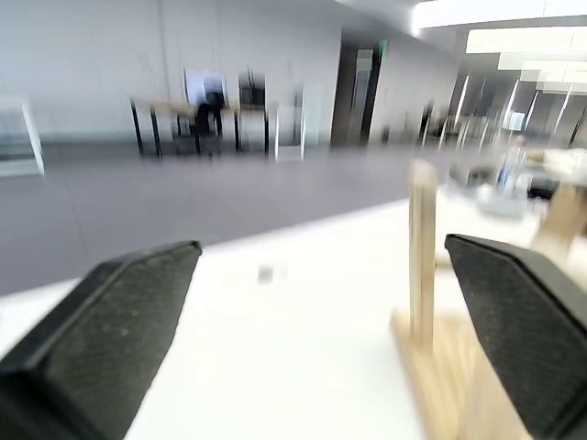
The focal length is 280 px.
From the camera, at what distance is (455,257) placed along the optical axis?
9.2cm

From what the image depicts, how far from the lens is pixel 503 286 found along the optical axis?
0.225 feet

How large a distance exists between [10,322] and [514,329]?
1.796 ft

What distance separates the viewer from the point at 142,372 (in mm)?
65

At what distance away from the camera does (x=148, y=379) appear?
6.8 cm

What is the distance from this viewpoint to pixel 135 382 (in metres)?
0.063

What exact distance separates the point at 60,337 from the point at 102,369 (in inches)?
0.46

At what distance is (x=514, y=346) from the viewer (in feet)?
0.213

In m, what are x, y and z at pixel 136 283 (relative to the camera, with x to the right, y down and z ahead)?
(-0.039, 0.012, 0.064)

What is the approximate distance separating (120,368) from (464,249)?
96 millimetres

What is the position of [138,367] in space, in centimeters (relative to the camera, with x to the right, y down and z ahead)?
(-3.9, 3.1, 6.4)

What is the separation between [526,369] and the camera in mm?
61

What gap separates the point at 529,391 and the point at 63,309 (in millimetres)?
97

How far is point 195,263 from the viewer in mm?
95

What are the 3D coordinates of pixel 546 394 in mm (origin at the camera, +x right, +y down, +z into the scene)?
(49, 33, 55)

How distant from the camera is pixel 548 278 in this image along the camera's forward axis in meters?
0.061
